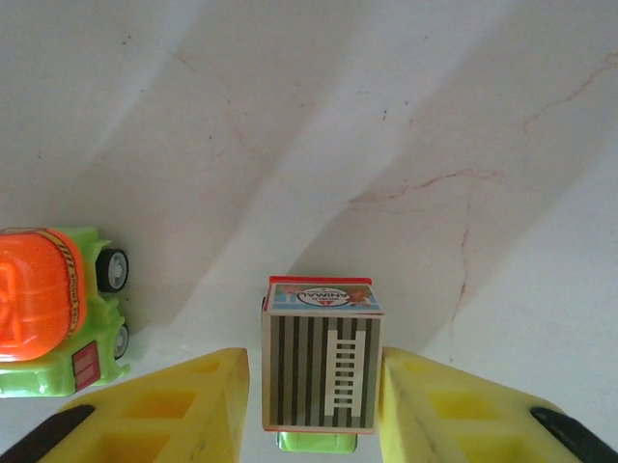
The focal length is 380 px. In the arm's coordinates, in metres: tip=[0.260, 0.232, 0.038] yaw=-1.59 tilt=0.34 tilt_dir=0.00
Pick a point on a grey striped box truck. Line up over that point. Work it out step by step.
Grey striped box truck: at (321, 362)
Going straight down, the gripper lands at: (312, 366)
Gap right in the image ≈ 0.002 m
Gap up in the image ≈ 0.007 m
Image right, in the arm's axes = (cos(yaw), sin(yaw)) = (cos(-1.59), sin(-1.59)) = (-0.019, -1.000)
Image up, in the arm's axes = (-sin(yaw), cos(yaw)) = (1.000, -0.019)
Move = gap right × image right + gap up × image up = 0.002 × (-0.019, -1.000) + 0.007 × (1.000, -0.019) = (0.007, -0.002) m
Target = tip + move = (0.260, 0.232) + (0.007, -0.002) = (0.267, 0.230) m
Distance to move = √(0.007² + (-0.002)²) = 0.007 m
Already lined up (within 0.02 m)? 0.007 < 0.02, so yes
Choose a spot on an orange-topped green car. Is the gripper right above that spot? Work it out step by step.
Orange-topped green car: at (48, 309)
Going straight down, the gripper lands at: (312, 366)
Gap right in the image ≈ -0.058 m
Gap up in the image ≈ 0.017 m
Image right, in the arm's axes = (cos(yaw), sin(yaw)) = (cos(-1.59), sin(-1.59)) = (-0.019, -1.000)
Image up, in the arm's axes = (-sin(yaw), cos(yaw)) = (1.000, -0.019)
Move = gap right × image right + gap up × image up = -0.058 × (-0.019, -1.000) + 0.017 × (1.000, -0.019) = (0.018, 0.058) m
Target = tip + move = (0.260, 0.232) + (0.018, 0.058) = (0.278, 0.290) m
Distance to move = √(0.018² + 0.058²) = 0.061 m
Lined up (within 0.02 m)? 0.061 ≥ 0.02, so no
